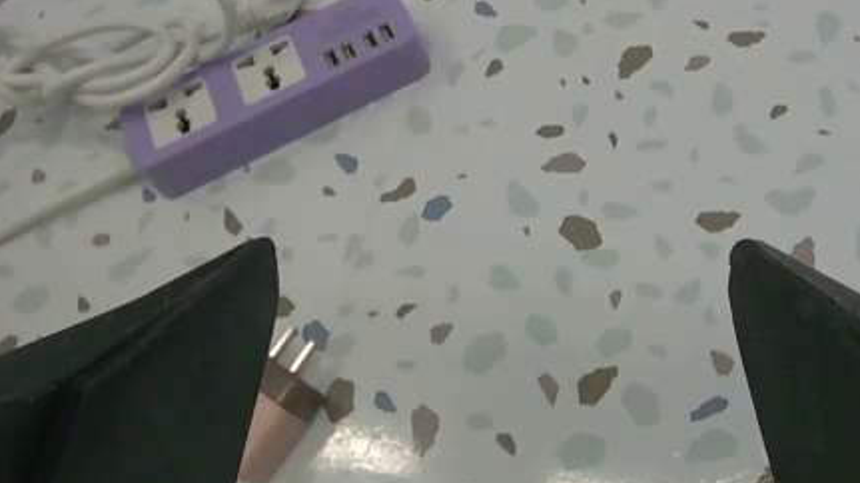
Swiping the plug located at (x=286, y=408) away from the gripper: left or right, from the camera's view?

left

Poking the plug so it moves toward the image's vertical centre line: left or right side?

left

